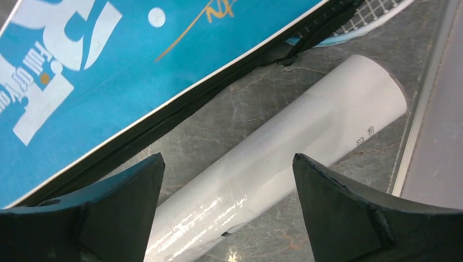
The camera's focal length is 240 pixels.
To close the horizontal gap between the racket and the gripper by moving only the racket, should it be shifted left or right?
left
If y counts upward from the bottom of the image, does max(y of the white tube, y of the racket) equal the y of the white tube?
no
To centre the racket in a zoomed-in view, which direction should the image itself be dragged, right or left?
left
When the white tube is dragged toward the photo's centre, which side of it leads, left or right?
left
